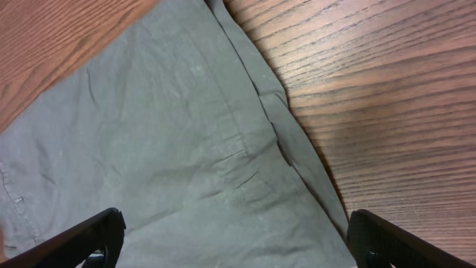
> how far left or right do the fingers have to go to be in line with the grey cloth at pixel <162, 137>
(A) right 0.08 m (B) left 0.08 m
B
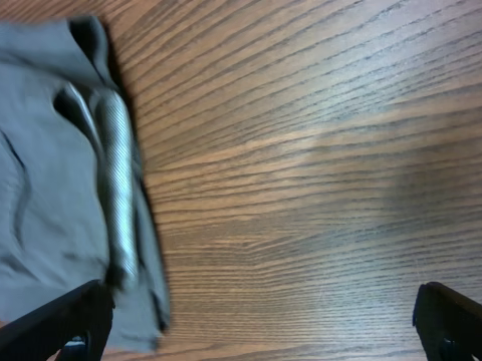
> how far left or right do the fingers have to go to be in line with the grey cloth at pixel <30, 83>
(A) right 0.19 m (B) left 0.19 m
B
